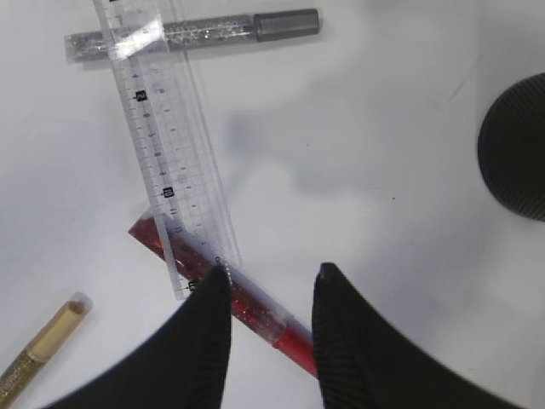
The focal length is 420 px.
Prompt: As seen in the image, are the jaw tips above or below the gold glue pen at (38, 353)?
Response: above

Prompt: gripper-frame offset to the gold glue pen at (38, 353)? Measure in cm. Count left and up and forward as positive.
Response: (12.0, -9.7, 6.9)

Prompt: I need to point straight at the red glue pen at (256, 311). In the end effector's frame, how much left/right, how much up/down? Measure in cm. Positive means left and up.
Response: (0.6, -7.9)

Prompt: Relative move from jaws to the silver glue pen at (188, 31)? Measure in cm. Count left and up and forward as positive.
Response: (3.8, 5.8, 12.5)

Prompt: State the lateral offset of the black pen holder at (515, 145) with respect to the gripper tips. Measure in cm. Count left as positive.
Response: -12.7

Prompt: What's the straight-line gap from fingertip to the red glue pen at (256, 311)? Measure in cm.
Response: 11.1

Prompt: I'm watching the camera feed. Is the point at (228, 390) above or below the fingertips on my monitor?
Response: below

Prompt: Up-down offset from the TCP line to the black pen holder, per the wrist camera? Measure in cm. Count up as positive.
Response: 0.5

